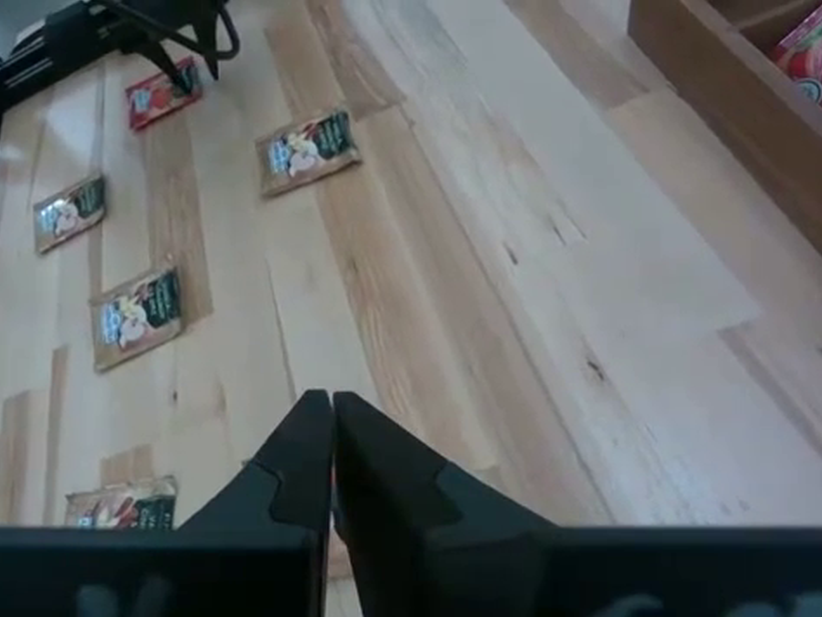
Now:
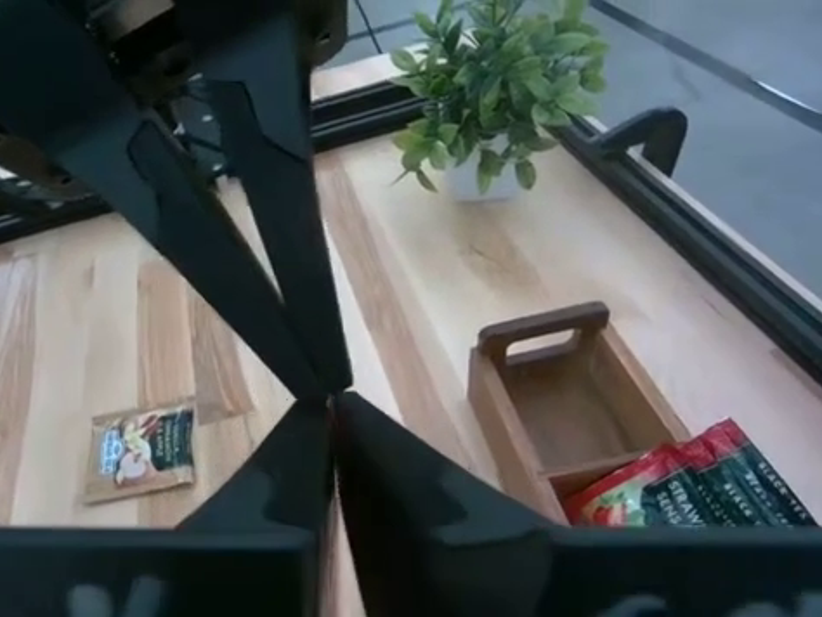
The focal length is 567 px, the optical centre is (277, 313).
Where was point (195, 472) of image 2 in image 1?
[361, 155]
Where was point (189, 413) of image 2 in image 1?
[345, 114]
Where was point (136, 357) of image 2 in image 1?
[280, 91]
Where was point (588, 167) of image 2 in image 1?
out of view
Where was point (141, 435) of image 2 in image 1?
[303, 140]
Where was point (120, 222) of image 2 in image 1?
out of view
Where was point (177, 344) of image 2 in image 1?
[318, 70]
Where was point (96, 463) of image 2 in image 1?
[267, 170]
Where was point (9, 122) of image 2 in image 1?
moved
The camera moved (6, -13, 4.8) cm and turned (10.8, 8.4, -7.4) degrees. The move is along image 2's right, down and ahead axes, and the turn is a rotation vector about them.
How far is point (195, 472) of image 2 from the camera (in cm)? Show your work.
Match in image 1: (361, 155)
Lens distortion: small
With the camera's turn undone = (361, 155) rotated by (-10.8, -8.4, 7.4) degrees = (288, 273)
Shift in y = 273 − 472 = -199 px
Pixels from centre = 273 − 313 = -40 px
Depth = (focal length × move down − pixels from centre × move ahead) / shift = (567 × (-13) − (-40) × 4.8) / (-199) = (-7371 − (-192)) / (-199) = -7179 / (-199) = 36.1 cm
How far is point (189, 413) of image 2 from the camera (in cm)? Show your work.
Match in image 1: (345, 114)
Lens distortion: small
With the camera's turn undone = (345, 114) rotated by (-10.8, -8.4, 7.4) degrees = (277, 233)
Shift in y = 233 − 413 = -180 px
Pixels from centre = 233 − 313 = -80 px
Depth = (focal length × move down − pixels from centre × move ahead) / shift = (567 × (-13) − (-80) × 4.8) / (-180) = (-7371 − (-384)) / (-180) = -6987 / (-180) = 38.8 cm
